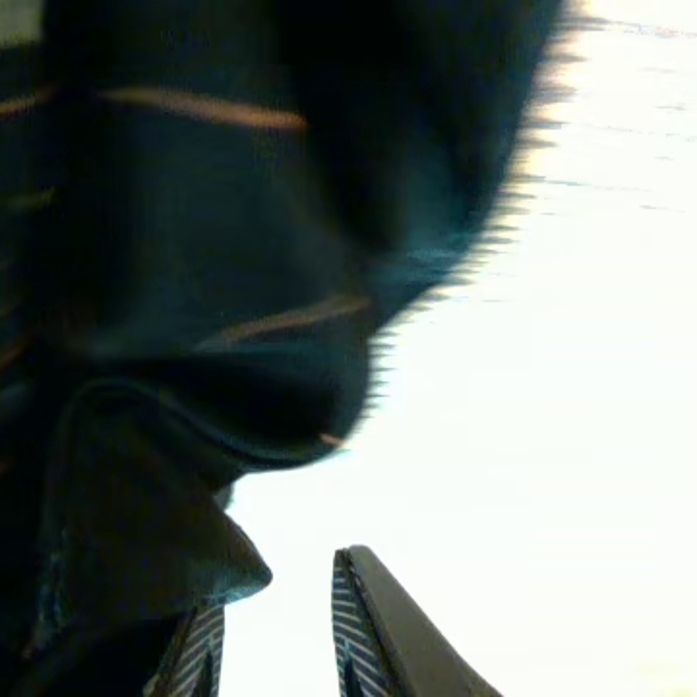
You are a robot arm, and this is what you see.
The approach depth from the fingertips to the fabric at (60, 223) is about 2.1 cm.
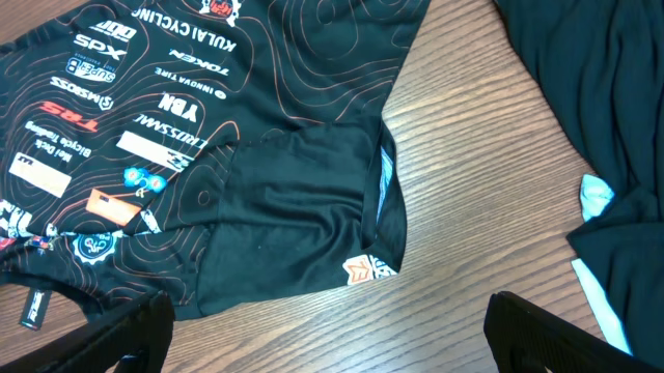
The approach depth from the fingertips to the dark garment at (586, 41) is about 24.9 cm.
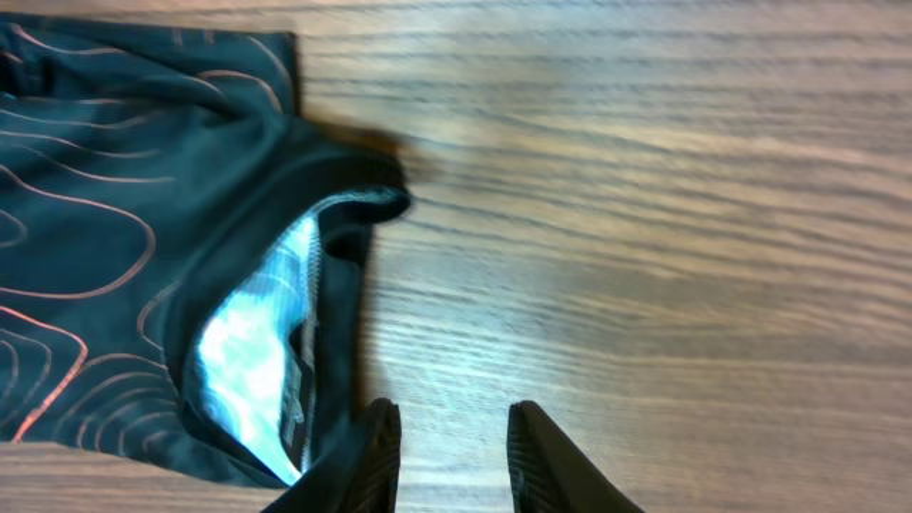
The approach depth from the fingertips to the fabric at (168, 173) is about 10.5 cm.
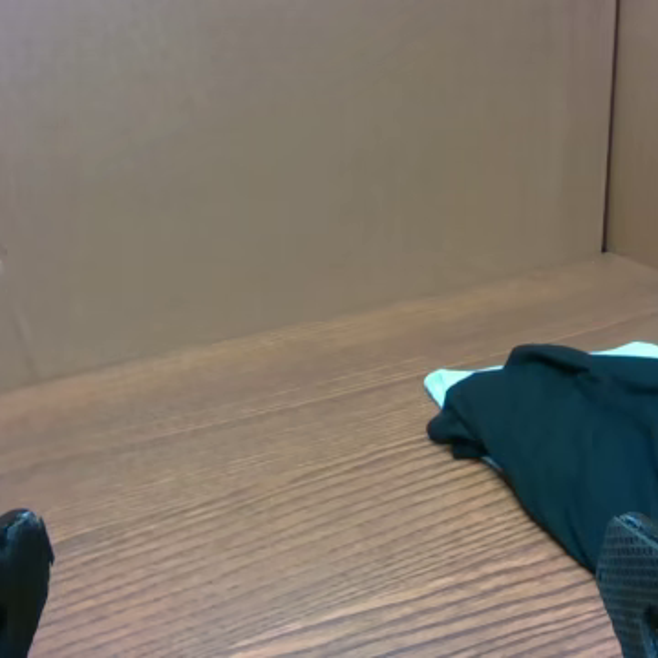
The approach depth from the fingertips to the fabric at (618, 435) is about 21.3 cm.
